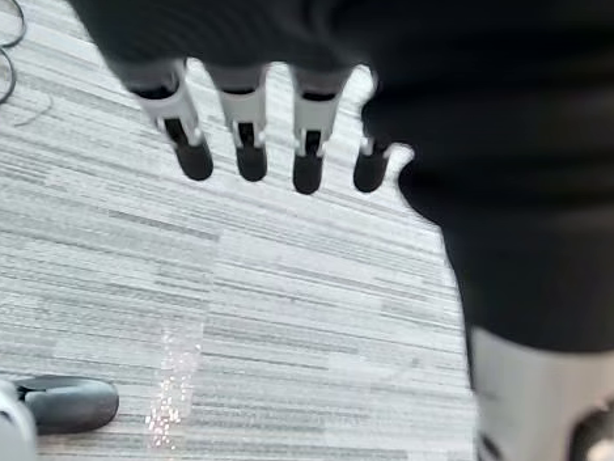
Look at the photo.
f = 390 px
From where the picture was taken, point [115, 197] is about 60 cm away.
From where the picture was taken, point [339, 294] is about 72 cm away.
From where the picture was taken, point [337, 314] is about 71 cm away.
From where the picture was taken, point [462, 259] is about 6 cm away.
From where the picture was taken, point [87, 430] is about 49 cm away.
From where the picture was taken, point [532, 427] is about 10 cm away.
